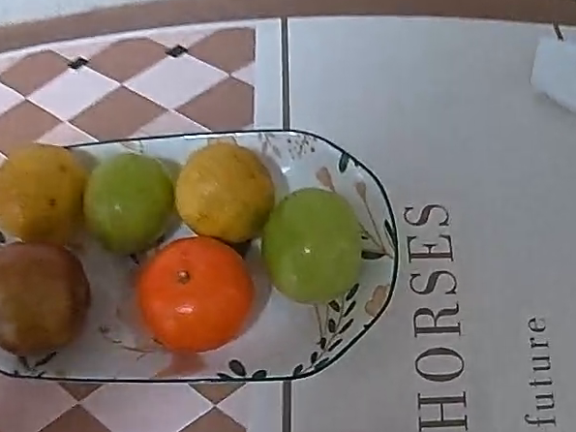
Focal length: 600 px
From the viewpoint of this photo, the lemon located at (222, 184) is 12.7 inches away.
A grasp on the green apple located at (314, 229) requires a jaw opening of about 2.0 inches.
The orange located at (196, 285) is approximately 2.3 inches in width.
